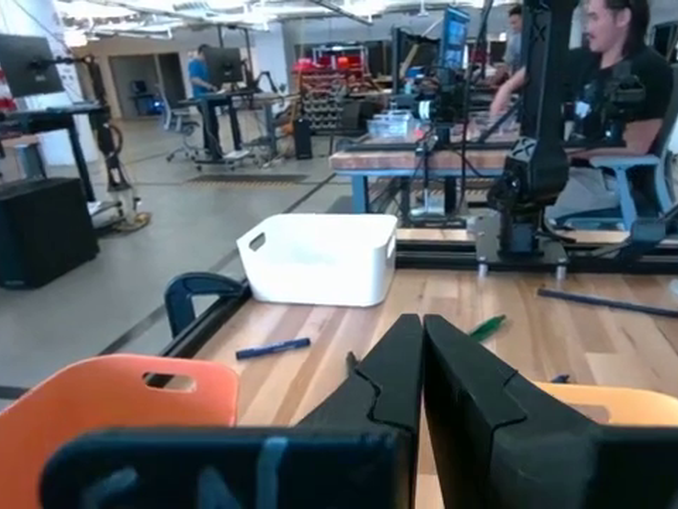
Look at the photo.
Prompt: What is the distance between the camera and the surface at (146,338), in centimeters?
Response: It's 228.9 centimeters away.

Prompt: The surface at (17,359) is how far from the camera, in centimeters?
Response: Approximately 221.4 centimeters.

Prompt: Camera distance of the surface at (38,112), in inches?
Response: Approximately 143.3 inches.

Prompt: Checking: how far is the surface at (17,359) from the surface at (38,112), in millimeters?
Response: Close to 2236 millimeters.

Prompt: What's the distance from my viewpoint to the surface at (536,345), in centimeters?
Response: The camera is 46.1 centimeters from the surface at (536,345).

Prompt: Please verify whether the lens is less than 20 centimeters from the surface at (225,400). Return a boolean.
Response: False

